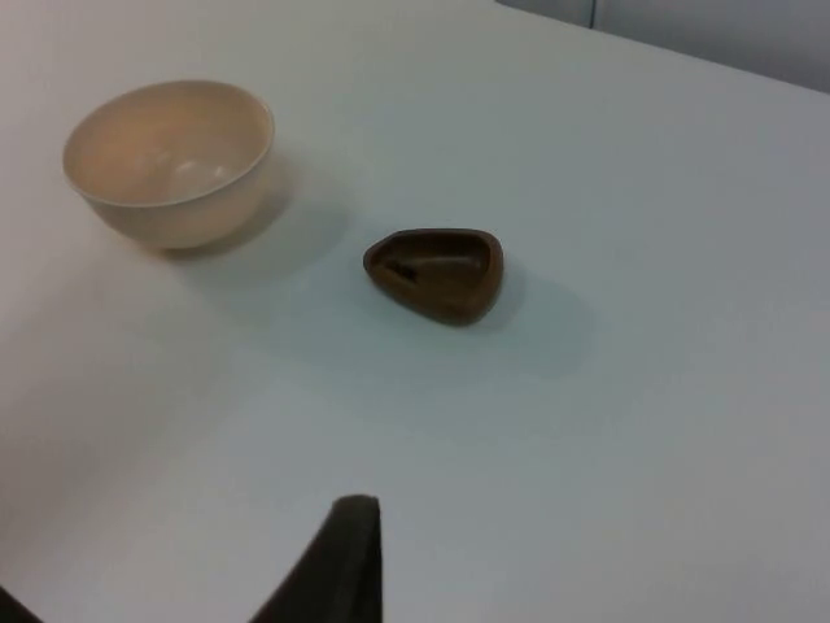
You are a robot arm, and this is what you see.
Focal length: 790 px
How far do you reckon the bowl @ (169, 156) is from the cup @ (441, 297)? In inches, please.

10.3 inches.

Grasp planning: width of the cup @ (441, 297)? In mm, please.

88 millimeters.

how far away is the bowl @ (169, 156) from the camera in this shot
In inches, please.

24.3 inches.

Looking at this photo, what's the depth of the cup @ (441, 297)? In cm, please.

50.5 centimeters.

